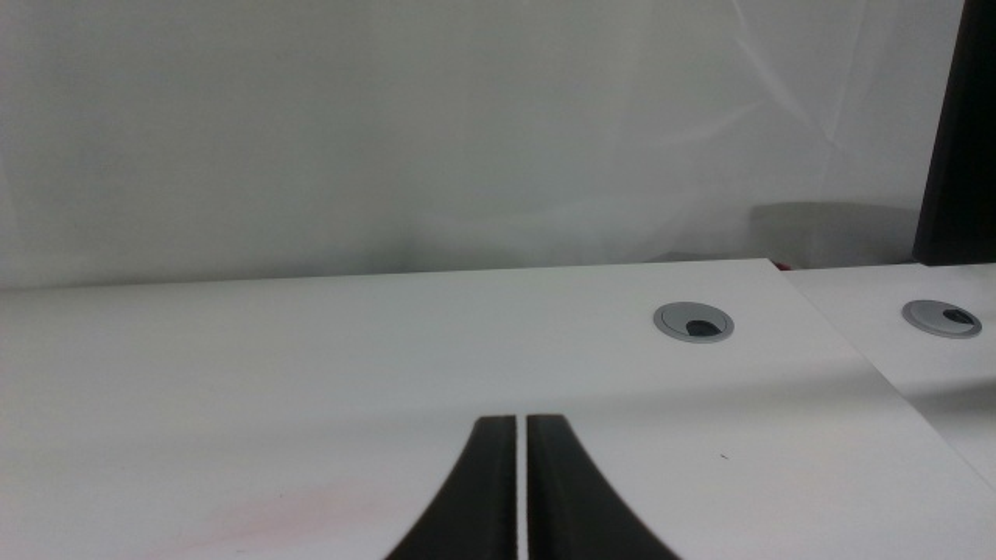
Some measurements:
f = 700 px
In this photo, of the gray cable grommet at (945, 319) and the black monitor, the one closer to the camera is the black monitor.
